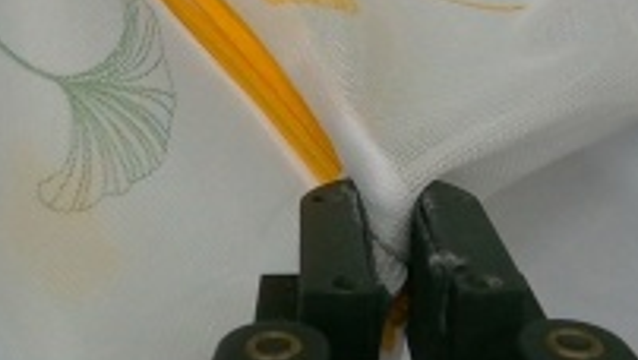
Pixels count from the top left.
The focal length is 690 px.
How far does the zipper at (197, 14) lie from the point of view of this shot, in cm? Approximately 15.0 centimetres.
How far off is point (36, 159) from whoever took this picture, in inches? Approximately 7.4 inches.
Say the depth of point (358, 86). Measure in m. Approximately 0.123 metres.
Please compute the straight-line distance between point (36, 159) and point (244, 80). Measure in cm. Approximately 7.8 centimetres.
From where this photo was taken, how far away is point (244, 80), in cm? Approximately 14.3 centimetres.
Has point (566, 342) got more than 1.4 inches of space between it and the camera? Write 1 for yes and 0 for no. 1
